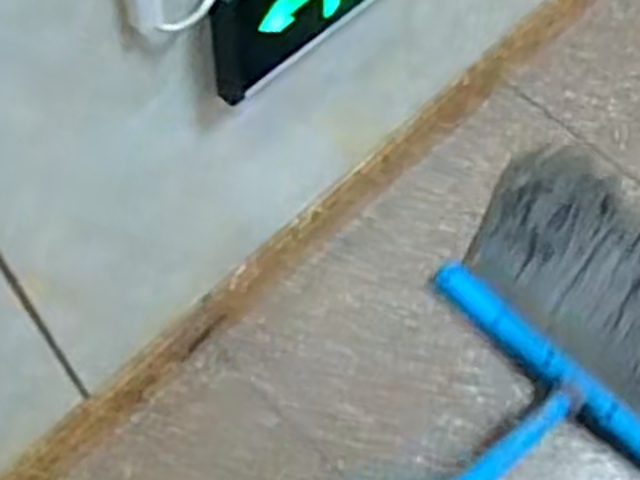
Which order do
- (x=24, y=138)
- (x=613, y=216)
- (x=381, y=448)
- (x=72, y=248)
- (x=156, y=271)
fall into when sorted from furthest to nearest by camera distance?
(x=613, y=216)
(x=381, y=448)
(x=156, y=271)
(x=72, y=248)
(x=24, y=138)

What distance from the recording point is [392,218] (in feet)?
4.439

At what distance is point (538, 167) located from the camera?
1377 millimetres

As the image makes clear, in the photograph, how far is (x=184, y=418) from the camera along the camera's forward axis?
1.229 m

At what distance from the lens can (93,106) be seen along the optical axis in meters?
0.727

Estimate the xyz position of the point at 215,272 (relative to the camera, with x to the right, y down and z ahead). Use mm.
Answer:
(-123, 38, 1136)

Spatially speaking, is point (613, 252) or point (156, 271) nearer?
point (156, 271)

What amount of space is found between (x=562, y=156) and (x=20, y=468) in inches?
33.03

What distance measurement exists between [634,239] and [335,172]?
1.414ft

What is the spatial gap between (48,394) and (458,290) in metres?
0.553

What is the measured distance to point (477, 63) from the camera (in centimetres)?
136.8

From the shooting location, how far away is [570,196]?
4.425 ft

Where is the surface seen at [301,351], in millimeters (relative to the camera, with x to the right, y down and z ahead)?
(-24, 145, 1272)

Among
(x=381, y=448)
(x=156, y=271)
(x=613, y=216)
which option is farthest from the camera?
(x=613, y=216)

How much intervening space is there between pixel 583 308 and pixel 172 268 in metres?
0.566

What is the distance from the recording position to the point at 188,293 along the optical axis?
111.5 centimetres

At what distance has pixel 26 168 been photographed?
28.07 inches

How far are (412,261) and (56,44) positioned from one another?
768mm

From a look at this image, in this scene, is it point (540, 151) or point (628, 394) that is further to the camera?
point (540, 151)

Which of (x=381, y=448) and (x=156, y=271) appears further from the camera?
(x=381, y=448)

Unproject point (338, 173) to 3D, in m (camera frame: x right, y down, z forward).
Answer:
(0.024, -0.087, 1.242)

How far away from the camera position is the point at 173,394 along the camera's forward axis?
1242 mm

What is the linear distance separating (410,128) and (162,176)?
0.515 meters
